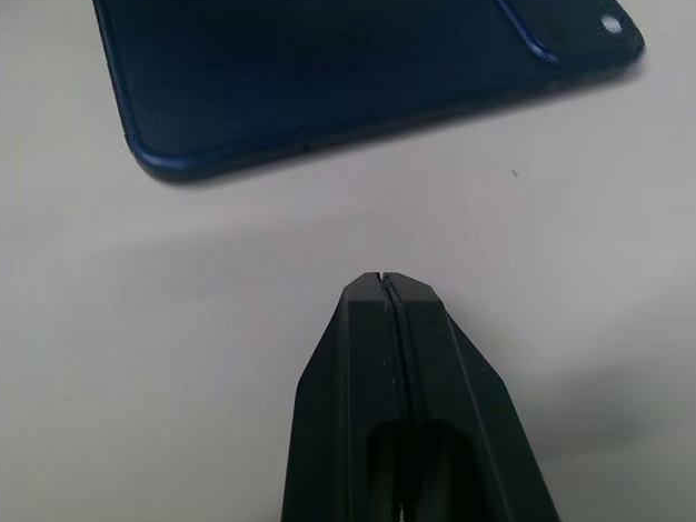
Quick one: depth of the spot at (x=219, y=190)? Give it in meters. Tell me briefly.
The estimated depth of the spot at (x=219, y=190) from the camera is 0.114 m.
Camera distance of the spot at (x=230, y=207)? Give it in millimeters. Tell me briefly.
The camera sees the spot at (x=230, y=207) at a depth of 112 mm.
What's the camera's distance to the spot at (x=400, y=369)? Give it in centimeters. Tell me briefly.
The spot at (x=400, y=369) lies at roughly 6.4 cm from the camera.
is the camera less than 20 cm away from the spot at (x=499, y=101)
Yes.
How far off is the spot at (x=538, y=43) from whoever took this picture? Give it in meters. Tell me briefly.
Looking through the camera, the spot at (x=538, y=43) is about 0.138 m away.
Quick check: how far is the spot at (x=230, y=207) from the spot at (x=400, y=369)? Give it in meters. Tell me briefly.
Measured in 3D, the distance from the spot at (x=230, y=207) to the spot at (x=400, y=369) is 0.068 m.
